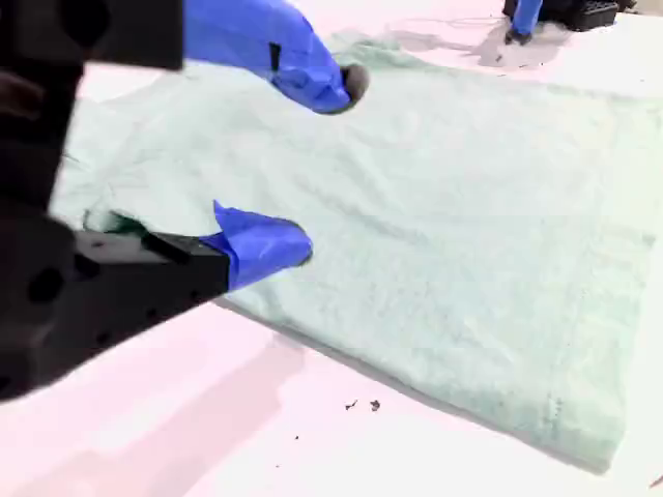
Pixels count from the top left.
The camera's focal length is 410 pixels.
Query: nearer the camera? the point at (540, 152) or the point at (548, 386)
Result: point at (548, 386)
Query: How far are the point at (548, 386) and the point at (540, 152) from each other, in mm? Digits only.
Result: 211
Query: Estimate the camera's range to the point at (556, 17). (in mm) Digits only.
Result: 533
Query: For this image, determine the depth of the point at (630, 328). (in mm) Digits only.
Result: 240
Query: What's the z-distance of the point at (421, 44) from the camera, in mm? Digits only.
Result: 525
